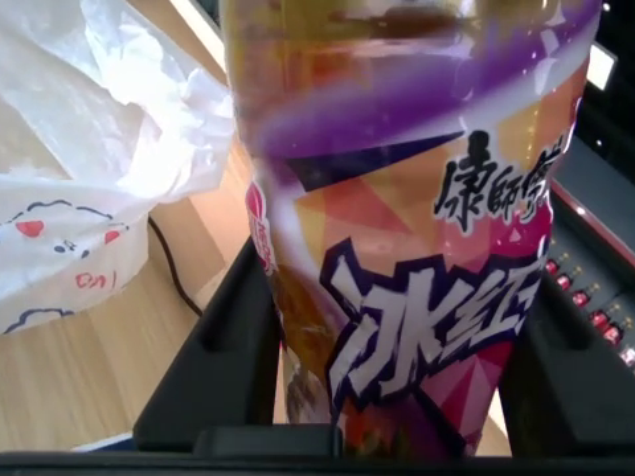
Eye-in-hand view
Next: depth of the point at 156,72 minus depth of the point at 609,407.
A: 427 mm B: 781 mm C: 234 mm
C
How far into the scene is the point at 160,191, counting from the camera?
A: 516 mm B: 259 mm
B
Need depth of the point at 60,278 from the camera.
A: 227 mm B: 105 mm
A
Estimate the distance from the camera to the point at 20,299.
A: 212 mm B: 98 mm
A
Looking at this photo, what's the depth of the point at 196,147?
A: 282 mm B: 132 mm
A
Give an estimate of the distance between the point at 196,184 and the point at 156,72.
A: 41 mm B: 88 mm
B
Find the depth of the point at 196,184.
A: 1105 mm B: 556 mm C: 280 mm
C
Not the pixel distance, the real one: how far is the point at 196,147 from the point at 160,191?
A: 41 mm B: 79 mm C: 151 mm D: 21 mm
A
